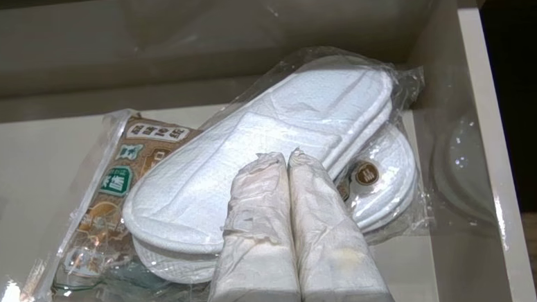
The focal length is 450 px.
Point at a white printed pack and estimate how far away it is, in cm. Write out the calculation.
Position in the image: (323, 110)
Edges: (139, 257), (378, 64)
Apparent size = sqrt((378 - 139)^2 + (257 - 64)^2) = 307 px
Real size ≈ 25.6 cm
Distance from the camera = focal length * real size / apparent size = 450 * 25.6 / 307 = 37.5 cm
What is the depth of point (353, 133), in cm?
35.2
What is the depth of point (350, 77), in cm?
37.8
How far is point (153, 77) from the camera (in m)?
0.479
